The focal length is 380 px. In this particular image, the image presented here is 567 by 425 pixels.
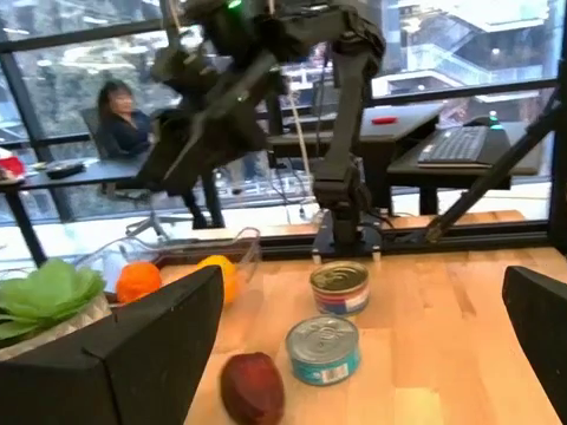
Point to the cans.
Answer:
[323,347]

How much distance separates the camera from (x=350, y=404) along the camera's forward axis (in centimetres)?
41.7

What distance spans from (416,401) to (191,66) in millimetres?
437

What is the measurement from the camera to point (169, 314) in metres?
0.081

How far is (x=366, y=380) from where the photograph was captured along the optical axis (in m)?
0.448

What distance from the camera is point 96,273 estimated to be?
448mm

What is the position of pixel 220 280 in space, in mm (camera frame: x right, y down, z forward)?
(-17, 19, 107)

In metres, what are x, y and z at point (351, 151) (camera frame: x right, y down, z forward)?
(0.112, -0.099, 0.617)

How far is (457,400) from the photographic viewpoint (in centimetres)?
39.7

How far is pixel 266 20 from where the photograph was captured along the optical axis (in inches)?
16.64

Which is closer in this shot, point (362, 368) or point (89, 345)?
point (89, 345)

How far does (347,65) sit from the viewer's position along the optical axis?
606mm

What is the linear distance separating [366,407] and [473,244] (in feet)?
1.404

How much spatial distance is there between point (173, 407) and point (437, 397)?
0.412 m

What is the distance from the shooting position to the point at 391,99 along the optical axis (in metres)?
2.710

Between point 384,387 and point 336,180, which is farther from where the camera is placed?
point 336,180

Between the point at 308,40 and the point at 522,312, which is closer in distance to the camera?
the point at 522,312

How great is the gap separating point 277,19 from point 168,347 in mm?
420
